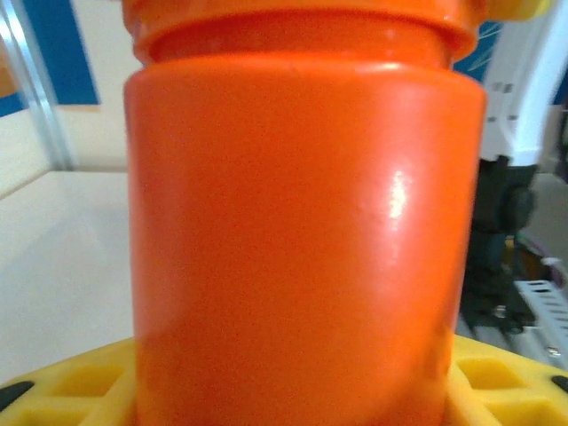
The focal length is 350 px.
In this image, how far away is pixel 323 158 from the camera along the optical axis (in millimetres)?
47

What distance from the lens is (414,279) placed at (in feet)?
0.172

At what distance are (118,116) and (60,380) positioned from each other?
770 mm

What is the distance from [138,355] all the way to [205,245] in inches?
1.09

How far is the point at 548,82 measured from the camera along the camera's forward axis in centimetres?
30.5

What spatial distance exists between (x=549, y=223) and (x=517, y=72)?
33.2 centimetres

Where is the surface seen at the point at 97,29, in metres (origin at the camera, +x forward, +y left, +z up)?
(0.652, 0.354, 0.345)

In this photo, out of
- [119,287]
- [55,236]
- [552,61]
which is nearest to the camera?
[552,61]

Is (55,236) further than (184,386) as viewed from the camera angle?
Yes

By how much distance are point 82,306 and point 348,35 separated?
0.437 metres

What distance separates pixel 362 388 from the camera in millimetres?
52

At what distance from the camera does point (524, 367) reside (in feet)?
0.208

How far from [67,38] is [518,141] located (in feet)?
2.536

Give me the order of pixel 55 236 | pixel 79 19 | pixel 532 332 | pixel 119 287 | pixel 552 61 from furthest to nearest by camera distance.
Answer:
1. pixel 79 19
2. pixel 55 236
3. pixel 119 287
4. pixel 532 332
5. pixel 552 61

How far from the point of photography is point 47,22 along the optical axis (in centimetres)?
65.6

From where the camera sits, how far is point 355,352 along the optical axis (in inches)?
2.03

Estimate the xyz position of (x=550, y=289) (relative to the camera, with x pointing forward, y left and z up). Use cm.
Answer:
(39.0, -30.0, -8.7)

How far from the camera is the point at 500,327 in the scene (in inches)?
13.55

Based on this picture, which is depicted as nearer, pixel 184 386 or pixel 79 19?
pixel 184 386

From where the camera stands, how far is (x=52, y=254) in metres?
0.479

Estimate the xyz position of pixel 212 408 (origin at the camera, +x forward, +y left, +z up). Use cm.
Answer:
(5.3, 1.1, -3.0)

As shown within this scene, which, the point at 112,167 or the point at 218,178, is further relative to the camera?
the point at 112,167

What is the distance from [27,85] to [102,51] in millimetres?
171
